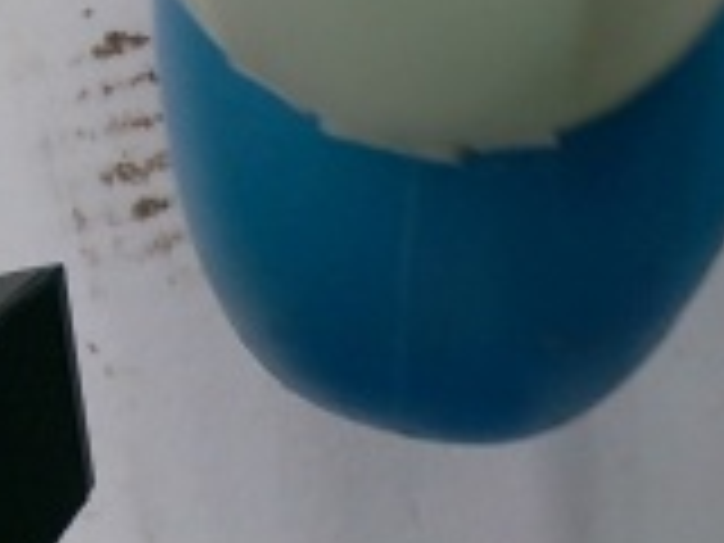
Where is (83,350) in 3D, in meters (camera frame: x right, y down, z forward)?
(-0.080, 0.023, 0.294)

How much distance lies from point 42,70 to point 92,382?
0.09 m

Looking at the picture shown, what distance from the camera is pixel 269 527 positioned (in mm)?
291

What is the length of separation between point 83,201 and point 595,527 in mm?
172

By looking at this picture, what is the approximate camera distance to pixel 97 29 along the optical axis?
0.28 m

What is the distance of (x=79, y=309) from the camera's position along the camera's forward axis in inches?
11.53

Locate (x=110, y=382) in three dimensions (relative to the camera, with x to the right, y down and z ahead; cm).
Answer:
(-7.2, 3.2, 29.4)

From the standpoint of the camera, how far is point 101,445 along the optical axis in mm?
297

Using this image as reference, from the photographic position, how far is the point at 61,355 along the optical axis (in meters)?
0.10

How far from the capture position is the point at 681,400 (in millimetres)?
262

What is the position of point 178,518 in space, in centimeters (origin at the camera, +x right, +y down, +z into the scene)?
(-5.3, 7.3, 29.6)

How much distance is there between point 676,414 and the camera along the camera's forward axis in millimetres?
263

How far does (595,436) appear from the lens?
0.880ft

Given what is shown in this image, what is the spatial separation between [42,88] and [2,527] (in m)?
0.22

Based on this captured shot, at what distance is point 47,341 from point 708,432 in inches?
8.30

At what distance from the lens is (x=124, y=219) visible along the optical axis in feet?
0.94
